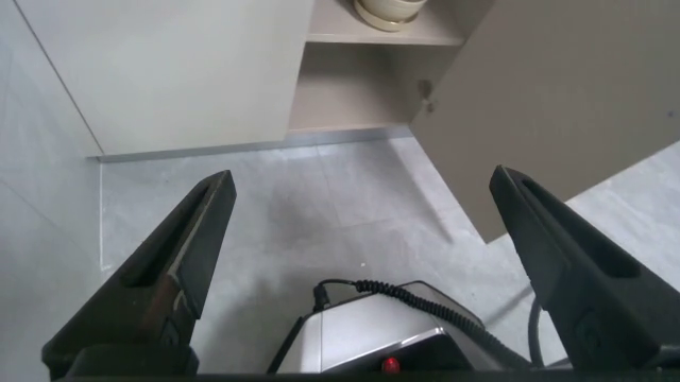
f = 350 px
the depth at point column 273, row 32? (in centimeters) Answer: 58.9 cm
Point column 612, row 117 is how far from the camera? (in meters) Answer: 0.559 m
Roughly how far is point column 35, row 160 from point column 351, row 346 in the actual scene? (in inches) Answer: 22.2 in
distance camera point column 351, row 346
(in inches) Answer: 21.7 in
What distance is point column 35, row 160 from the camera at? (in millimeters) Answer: 519 mm
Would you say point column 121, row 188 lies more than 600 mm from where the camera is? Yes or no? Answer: yes
